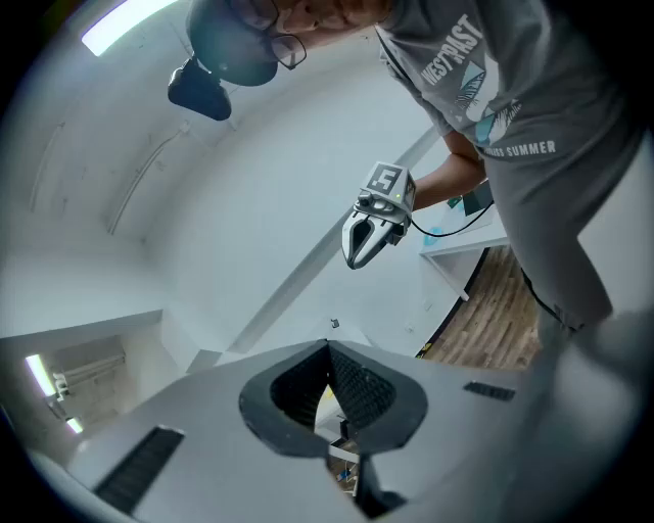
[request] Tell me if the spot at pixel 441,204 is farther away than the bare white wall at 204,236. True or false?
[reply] true
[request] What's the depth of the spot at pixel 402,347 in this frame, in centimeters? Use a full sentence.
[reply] In this image, the depth of the spot at pixel 402,347 is roughly 120.9 cm.
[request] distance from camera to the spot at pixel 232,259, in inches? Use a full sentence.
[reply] Relative to the camera, the spot at pixel 232,259 sits at a depth of 42.2 in.
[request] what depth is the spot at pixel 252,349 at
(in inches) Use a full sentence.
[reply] Looking through the camera, the spot at pixel 252,349 is about 48.0 in away.
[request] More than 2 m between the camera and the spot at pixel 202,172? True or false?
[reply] false
